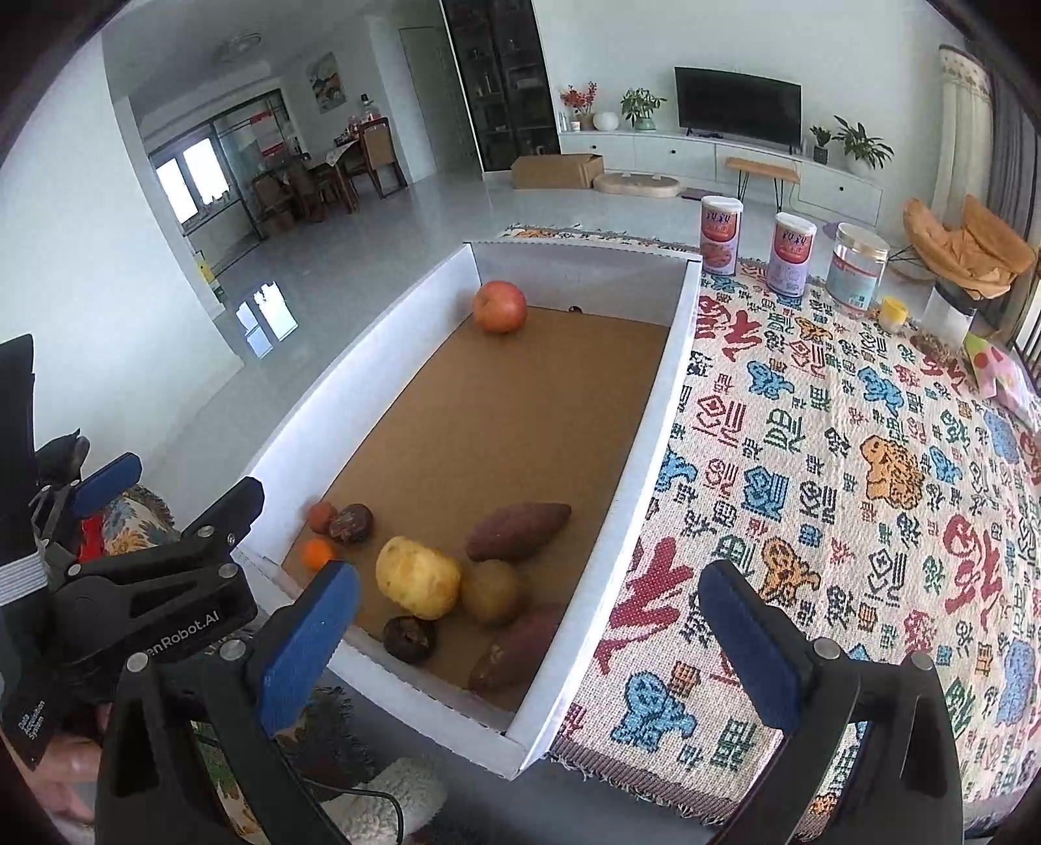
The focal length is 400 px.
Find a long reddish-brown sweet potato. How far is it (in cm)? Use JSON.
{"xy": [514, 532], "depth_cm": 29.7}
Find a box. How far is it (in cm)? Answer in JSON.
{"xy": [533, 171], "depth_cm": 247.4}
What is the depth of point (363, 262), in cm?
230.5
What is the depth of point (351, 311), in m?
1.88
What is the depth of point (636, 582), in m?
0.29
